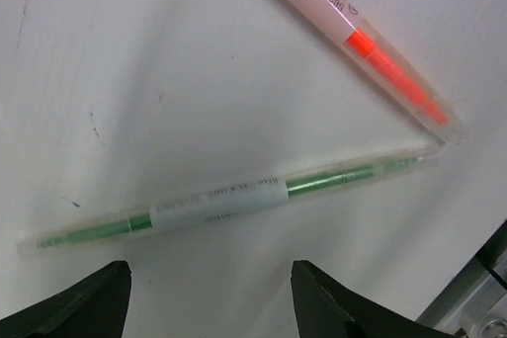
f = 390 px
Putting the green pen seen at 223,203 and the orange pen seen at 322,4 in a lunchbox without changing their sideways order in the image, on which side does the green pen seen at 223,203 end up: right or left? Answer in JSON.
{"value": "left"}

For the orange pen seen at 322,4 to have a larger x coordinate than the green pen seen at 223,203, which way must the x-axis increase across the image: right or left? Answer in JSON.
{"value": "right"}

